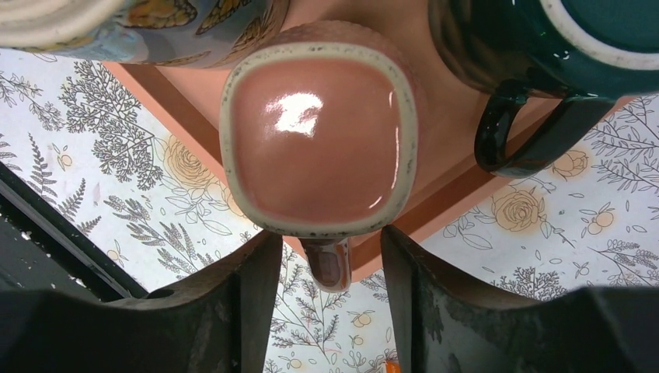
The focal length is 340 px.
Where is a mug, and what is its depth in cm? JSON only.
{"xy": [568, 50], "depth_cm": 8.7}
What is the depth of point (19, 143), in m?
0.22
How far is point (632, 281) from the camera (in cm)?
21.4
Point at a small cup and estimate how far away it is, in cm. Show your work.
Pixel: (321, 112)
Edge pixels: (246, 58), (401, 209)
Span in pixels = √((401 - 246)² + (209 - 58)²) = 216 px
True span ≈ 5.3 cm
Distance = focal length × true span / span in pixels = 340 × 5.3 / 216 = 8.3 cm
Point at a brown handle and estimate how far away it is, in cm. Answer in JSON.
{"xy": [328, 252], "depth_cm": 10.9}
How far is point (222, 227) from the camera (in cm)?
22.9
